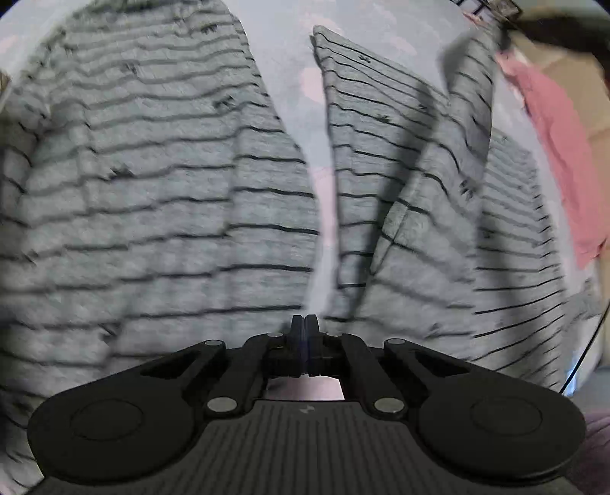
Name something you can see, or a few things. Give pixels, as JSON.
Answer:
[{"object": "pink garment", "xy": [553, 152]}]

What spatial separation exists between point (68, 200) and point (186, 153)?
95 millimetres

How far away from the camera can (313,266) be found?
20.0cm

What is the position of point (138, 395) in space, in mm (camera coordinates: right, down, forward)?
(-42, 35, 57)

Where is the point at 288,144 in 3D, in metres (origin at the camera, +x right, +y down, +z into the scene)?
(-0.013, -0.085, 0.208)

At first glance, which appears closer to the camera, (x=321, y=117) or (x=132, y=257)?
(x=132, y=257)

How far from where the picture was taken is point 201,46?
8.37 inches

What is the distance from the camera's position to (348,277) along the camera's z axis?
0.206m

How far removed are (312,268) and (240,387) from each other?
0.446 feet

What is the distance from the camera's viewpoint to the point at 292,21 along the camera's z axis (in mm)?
271

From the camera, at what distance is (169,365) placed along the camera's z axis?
0.254ft

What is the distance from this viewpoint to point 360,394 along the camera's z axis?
2.60 inches

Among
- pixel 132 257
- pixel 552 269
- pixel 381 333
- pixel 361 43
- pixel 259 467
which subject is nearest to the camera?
pixel 259 467

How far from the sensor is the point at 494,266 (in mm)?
311

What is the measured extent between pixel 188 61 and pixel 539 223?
60.8 centimetres

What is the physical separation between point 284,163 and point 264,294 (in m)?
0.095

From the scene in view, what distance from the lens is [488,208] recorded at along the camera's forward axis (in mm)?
333

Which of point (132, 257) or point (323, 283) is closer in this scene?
point (132, 257)
